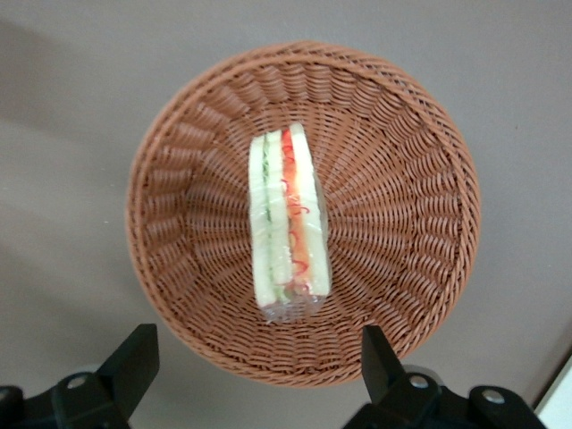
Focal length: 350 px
Measured in 3D, the distance from the spot at pixel <54, 227> to the spot at pixel <475, 156> is 0.420 meters.
Measured in 3D, the distance from the spot at pixel <489, 231> to the spot at pixel <151, 262> is 0.321 meters.
Measured in 3D, the distance from the spot at pixel <158, 237> to the spot at pixel <430, 168> is 0.245 meters.
Between the spot at pixel <430, 168> and the spot at pixel <54, 227>, the one lying at greater depth is the spot at pixel <54, 227>.
The spot at pixel <158, 237> sits 0.313 meters from the camera.
From the viewpoint of this photo, the spot at pixel <475, 156> is 0.325 meters away.
From where the picture was taken, the spot at pixel <489, 231> is about 0.339 meters away.
From where the picture was taken, the spot at pixel <148, 13> is about 0.307 meters away.
